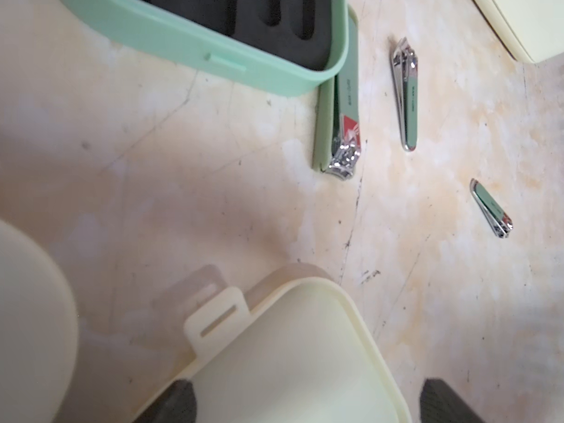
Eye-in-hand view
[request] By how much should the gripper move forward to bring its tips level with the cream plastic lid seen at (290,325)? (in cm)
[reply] 2.7 centimeters
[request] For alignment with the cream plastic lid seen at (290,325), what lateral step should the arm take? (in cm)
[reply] left by 0.5 centimeters
